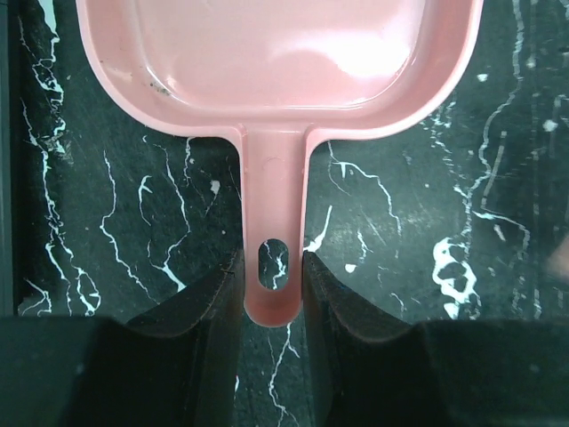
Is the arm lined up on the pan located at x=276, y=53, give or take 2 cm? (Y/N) N
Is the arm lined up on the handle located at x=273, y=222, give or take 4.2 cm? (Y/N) Y
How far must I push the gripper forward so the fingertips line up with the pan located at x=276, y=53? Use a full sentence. Along where the gripper points, the separation between its tips and the pan located at x=276, y=53 is 2.6 in.
